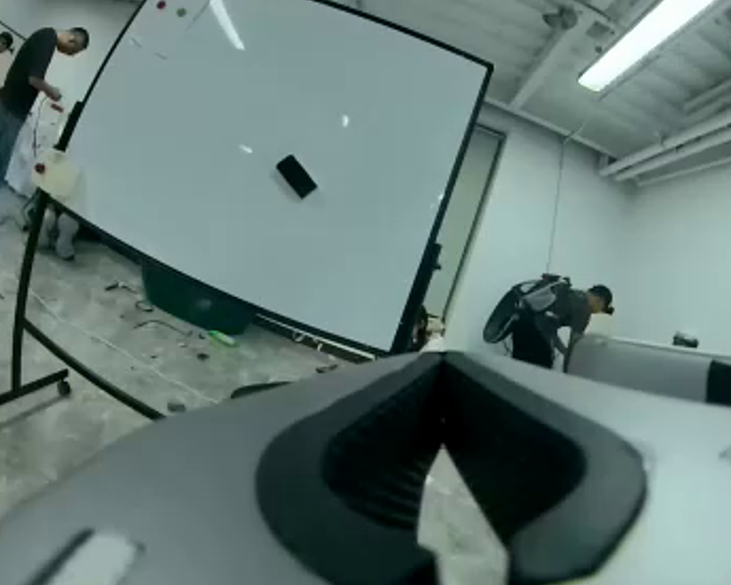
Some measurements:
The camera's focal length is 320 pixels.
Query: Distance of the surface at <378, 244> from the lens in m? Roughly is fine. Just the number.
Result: 0.8
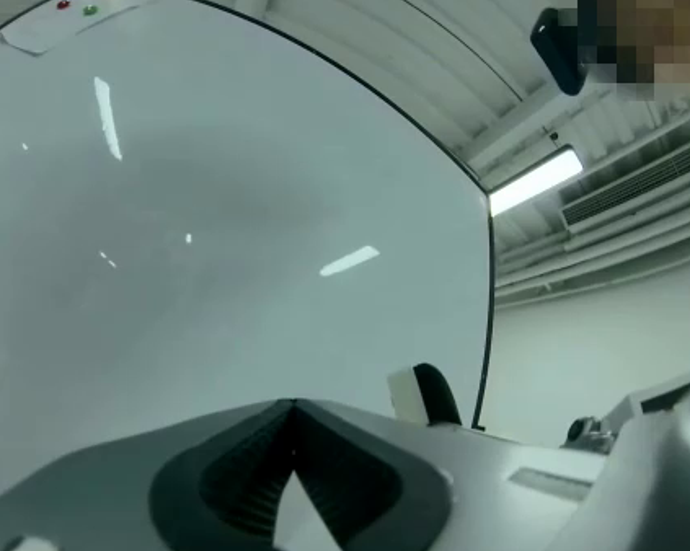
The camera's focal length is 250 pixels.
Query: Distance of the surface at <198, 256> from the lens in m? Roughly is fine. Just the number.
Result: 0.2
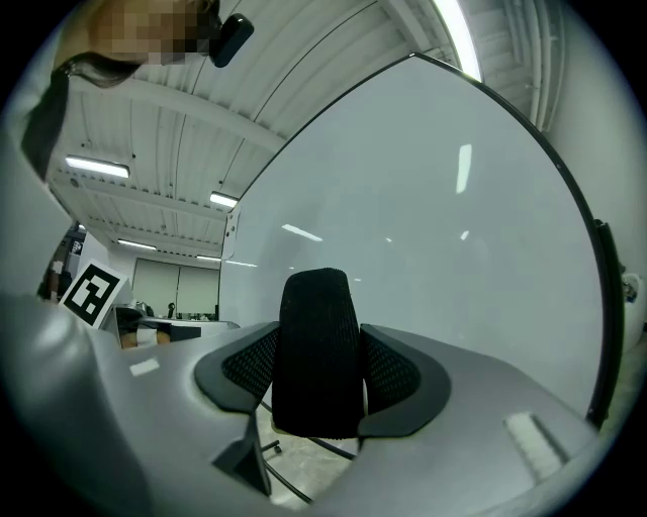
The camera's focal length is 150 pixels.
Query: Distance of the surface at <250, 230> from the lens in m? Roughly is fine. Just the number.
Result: 0.5
